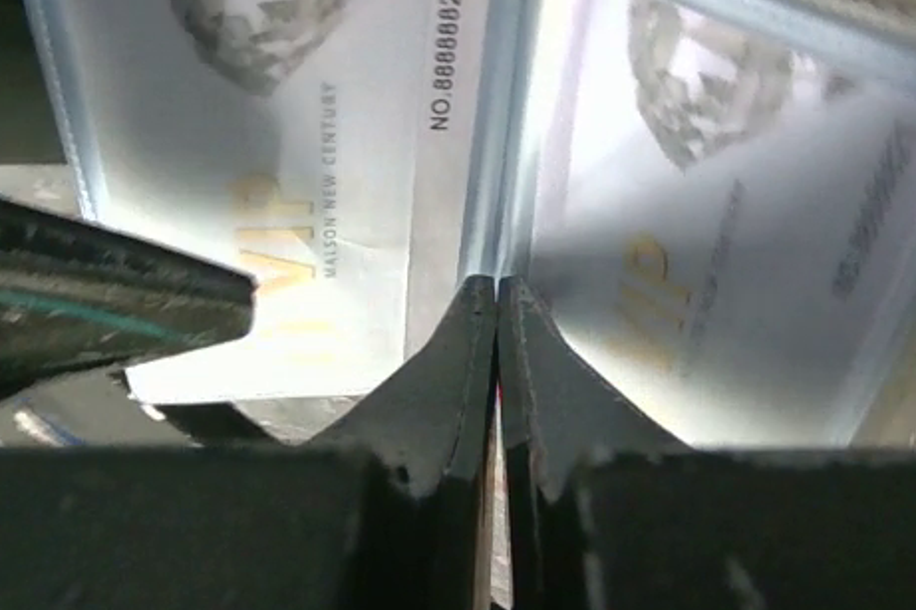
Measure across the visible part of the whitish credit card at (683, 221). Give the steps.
True size ≈ 5.6 cm
Edge pixels: (539, 166), (911, 308)
Apparent size = √((911 − 539)² + (308 − 166)²) = 398 px
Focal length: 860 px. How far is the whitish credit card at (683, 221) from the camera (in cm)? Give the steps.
Distance = focal length × true size / apparent size = 860 × 5.6 / 398 = 12.1 cm
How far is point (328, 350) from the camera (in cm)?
15.3
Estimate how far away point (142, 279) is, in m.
0.105
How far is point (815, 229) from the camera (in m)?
0.114
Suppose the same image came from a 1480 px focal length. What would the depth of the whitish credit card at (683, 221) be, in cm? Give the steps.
Distance = focal length × true size / apparent size = 1480 × 5.6 / 398 = 20.8 cm
